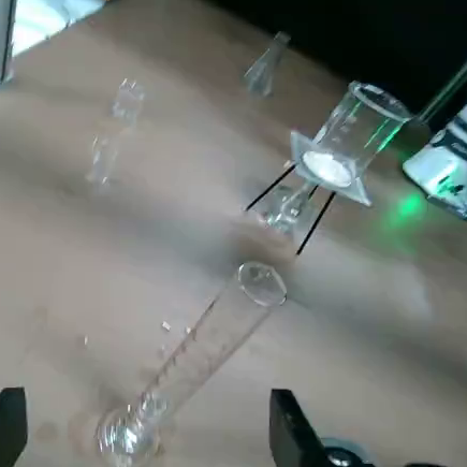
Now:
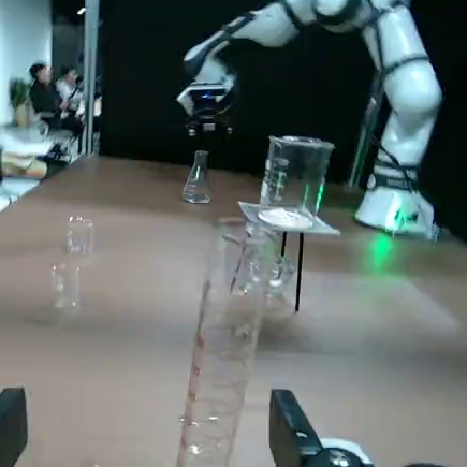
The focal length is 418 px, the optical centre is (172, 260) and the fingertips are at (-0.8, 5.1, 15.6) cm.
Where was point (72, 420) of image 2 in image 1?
[76, 298]
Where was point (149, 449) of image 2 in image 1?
[133, 344]
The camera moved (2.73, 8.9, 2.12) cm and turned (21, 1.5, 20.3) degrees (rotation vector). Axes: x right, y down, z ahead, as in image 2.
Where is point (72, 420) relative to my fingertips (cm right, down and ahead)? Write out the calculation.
In image 1: (76, 298)
Lens distortion: small
Without the rotation = (76, 298) rotated by (-21, -1.5, -20.3) degrees = (103, 502)
Shift in y = 502 − 420 = 82 px
Pixels from centre = 502 − 260 = 242 px
Depth = (focal length × move down − pixels from centre × move ahead) ÷ shift = (418 × 8.9 − 242 × 2.12) ÷ 82 = (3720.2 − 513.04) ÷ 82 = 3207.16 ÷ 82 = 39.1 cm
Right of the camera = (x − centre x) × depth ÷ focal length = (72 − 172) × 39.1 ÷ 418 = -9.4 cm
Down from the camera = (y − centre y) × depth ÷ focal length = (420 − 260) × 39.1 ÷ 418 = 15.0 cm
From the fingertips = (right, down, depth) − fingertips = (-9.4, 15.0, 39.1) − (-0.8, 5.1, 15.6) = (-8.6, 9.9, 23.5) cm
Is that point where the fingertips would close? no
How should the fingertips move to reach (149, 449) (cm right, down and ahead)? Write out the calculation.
In image 1: (133, 344)
Lens distortion: small
Without the rotation = (133, 344) rotated by (-21, -1.5, -20.3) degrees = (182, 534)
Shift in y = 534 − 449 = 85 px
Pixels from centre = 534 − 260 = 274 px
Depth = (focal length × move down − pixels from centre × move ahead) ÷ shift = (418 × 8.9 − 274 × 2.12) ÷ 85 = (3720.2 − 580.88) ÷ 85 = 3139.32 ÷ 85 = 36.9 cm
Right of the camera = (x − centre x) × depth ÷ focal length = (149 − 172) × 36.9 ÷ 418 = -2.0 cm
Down from the camera = (y − centre y) × depth ÷ focal length = (449 − 260) × 36.9 ÷ 418 = 16.7 cm
From the fingertips = (right, down, depth) − fingertips = (-2.0, 16.7, 36.9) − (-0.8, 5.1, 15.6) = (-1.2, 11.6, 21.3) cm
Is that point where the fingertips would close? no
